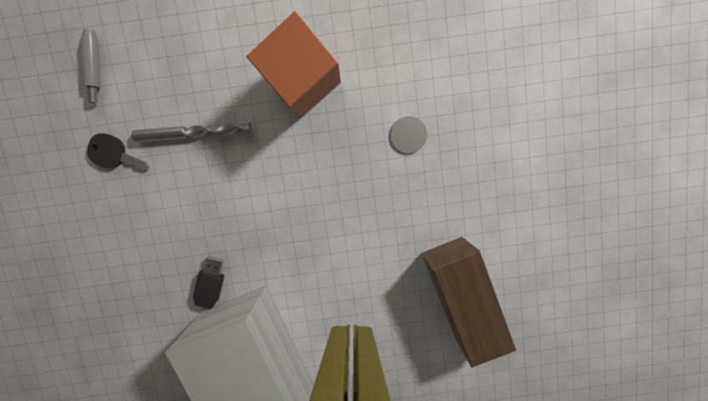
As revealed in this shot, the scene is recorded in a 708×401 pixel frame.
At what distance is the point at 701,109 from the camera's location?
0.24 metres

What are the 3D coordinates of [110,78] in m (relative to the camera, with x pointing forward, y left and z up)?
(0.229, 0.167, 0.083)

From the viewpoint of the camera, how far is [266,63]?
17.8cm

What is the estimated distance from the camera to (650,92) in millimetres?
235

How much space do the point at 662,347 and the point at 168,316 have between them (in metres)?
0.39

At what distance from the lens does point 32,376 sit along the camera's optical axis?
0.26 meters

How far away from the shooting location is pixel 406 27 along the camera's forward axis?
226 mm

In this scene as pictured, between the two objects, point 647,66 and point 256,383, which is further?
point 647,66

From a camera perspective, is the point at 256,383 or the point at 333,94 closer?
the point at 256,383

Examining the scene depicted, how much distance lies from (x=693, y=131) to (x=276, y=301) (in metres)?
0.33

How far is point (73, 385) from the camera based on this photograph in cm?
26.3

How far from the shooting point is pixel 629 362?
0.876ft

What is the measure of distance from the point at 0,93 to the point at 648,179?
46.2 centimetres

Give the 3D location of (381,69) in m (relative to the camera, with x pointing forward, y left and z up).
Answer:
(0.230, -0.019, 0.090)

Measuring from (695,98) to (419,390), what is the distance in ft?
0.97

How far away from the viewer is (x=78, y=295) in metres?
0.25

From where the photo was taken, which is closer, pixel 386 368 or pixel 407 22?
pixel 407 22
